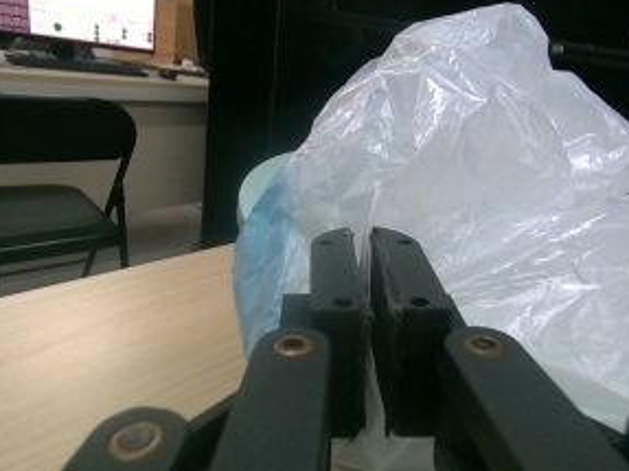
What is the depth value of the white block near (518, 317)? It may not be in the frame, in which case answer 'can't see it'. can't see it
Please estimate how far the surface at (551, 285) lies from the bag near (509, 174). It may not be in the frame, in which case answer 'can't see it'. 1.7in.
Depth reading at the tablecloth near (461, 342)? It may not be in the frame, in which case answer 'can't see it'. can't see it
